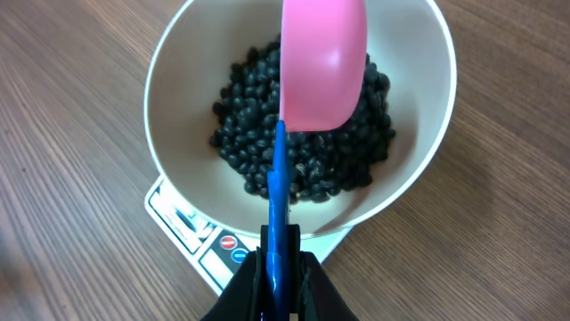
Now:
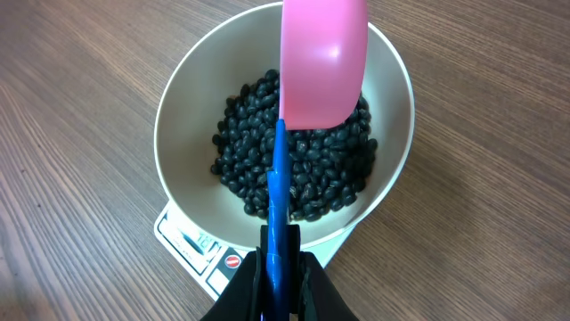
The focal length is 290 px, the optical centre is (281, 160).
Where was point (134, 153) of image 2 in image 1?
[127, 119]
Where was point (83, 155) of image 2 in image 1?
[71, 118]
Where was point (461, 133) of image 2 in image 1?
[491, 117]
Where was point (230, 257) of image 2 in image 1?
[225, 237]
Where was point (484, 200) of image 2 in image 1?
[510, 193]
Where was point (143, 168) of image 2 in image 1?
[136, 136]
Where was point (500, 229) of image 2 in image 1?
[524, 226]
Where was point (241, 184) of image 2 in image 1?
[243, 158]
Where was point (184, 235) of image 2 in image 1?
[177, 211]
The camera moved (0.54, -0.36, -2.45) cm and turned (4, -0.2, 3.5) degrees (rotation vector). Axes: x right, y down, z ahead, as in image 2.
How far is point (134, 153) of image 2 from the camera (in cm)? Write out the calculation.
In image 1: (127, 119)
Lens distortion: small
Without the rotation = (127, 119) rotated by (-4, 0.2, -3.5) degrees = (128, 149)
Shift in x = 128 − 134 = -6 px, too small to triangulate
Depth by eye ≈ 33.1 cm
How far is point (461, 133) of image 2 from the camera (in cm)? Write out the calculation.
In image 1: (491, 117)
Lens distortion: small
Without the rotation = (491, 117) rotated by (-4, 0.2, -3.5) degrees = (488, 125)
Shift in x = 488 − 461 = 27 px
Pixels from centre = 488 − 281 = 207 px
Depth = (focal length × move right − pixels from centre × move ahead) ÷ shift = (290 × 0.54 − 207 × (-2.45)) ÷ 27 = (156.6 − (-507.15)) ÷ 27 = 663.75 ÷ 27 = 24.6 cm
